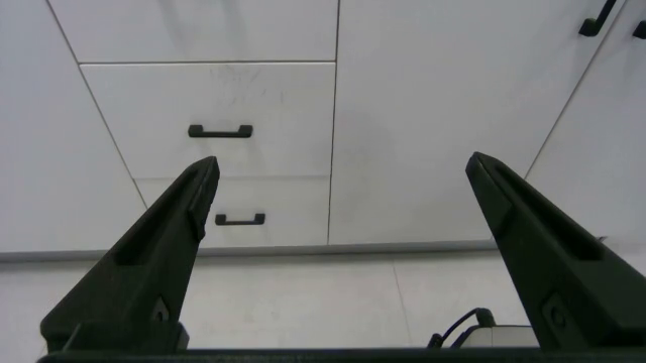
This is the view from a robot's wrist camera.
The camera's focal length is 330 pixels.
depth reading for the point at x=312, y=191 ... 644 millimeters
depth to the point at x=561, y=284 ... 81 millimeters
estimated depth of the point at x=339, y=192 ... 650 millimeters
the point at x=197, y=151 depth from viewpoint ... 574 millimeters
3D dist the point at x=339, y=192 to the point at x=156, y=55 ... 381 millimeters
straight-line distance the point at x=312, y=191 to the point at x=197, y=151 ... 222 millimeters
